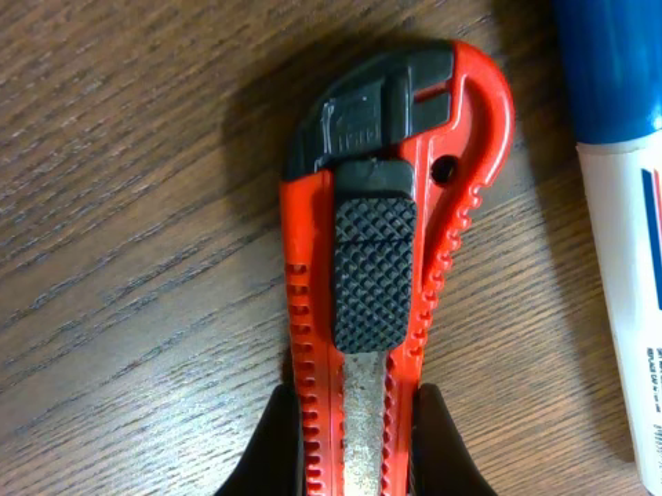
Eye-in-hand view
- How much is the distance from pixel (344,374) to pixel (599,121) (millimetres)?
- About 61 millimeters.
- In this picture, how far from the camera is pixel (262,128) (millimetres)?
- Around 77 millimeters.
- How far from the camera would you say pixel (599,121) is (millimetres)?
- Pixel (599,121) sits about 67 millimeters away.
